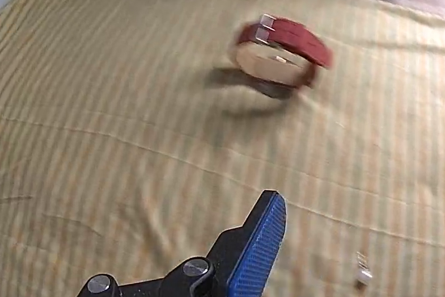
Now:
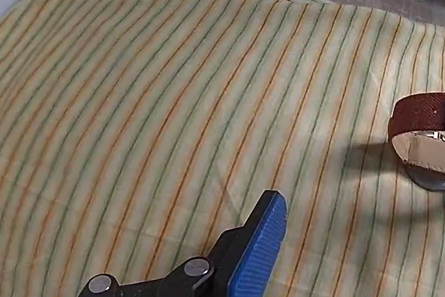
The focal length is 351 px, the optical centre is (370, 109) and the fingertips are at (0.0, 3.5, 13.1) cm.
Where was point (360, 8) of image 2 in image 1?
out of view
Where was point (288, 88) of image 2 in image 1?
[177, 39]
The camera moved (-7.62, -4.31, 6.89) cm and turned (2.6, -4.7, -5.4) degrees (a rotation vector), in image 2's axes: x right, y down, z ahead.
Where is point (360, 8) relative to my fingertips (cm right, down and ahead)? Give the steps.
Match in image 1: out of view, so can't triangulate
Estimated depth ≈ 20.3 cm
Right of the camera ≈ -0.6 cm
Down from the camera ≈ -6.0 cm
From the fingertips = (right, down, depth) - fingertips = (-0.6, -6.0, 20.3) - (0.0, 3.5, 13.1) = (-0.6, -9.5, 7.2) cm
Would the fingertips close on that exact spot? no
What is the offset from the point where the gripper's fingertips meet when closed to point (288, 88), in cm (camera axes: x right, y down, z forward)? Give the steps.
Match in image 1: (177, 39)
Lens distortion: too large to triangulate
Estimated depth ≈ 16.8 cm
Right of the camera = (x - centre x) * depth / focal length = (288 - 370) * 16.8 / 351 = -3.9 cm
Down from the camera = (y - centre y) * depth / focal length = (88 - 109) * 16.8 / 351 = -1.0 cm
From the fingertips = (right, down, depth) - fingertips = (-3.9, -1.0, 16.8) - (0.0, 3.5, 13.1) = (-3.9, -4.5, 3.7) cm
Would the fingertips close on that exact spot? no
